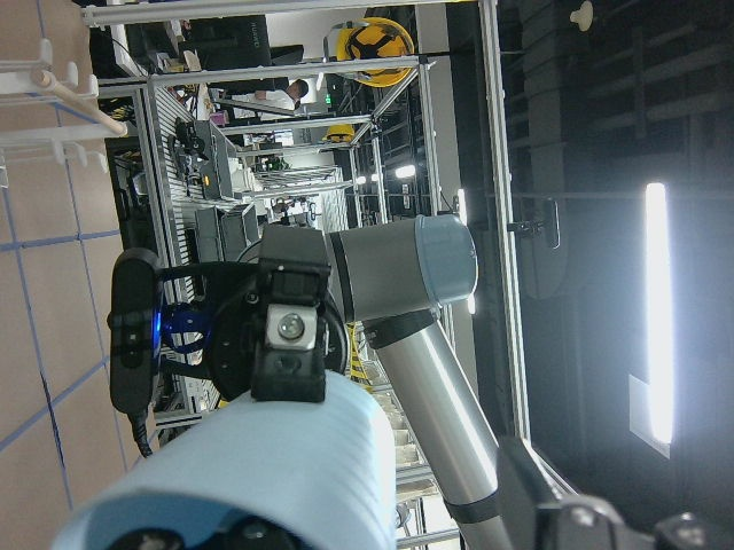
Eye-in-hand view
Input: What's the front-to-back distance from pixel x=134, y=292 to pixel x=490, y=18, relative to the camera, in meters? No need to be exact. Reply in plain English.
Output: My estimate is 0.99 m.
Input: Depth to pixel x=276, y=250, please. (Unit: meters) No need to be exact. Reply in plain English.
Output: Close to 0.20 m.
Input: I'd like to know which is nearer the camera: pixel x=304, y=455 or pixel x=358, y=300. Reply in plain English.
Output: Should be pixel x=304, y=455.
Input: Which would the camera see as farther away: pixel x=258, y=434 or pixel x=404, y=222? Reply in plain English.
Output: Probably pixel x=404, y=222.
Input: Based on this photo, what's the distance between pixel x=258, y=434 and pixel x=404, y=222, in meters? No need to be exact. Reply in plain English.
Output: Just about 0.30 m.
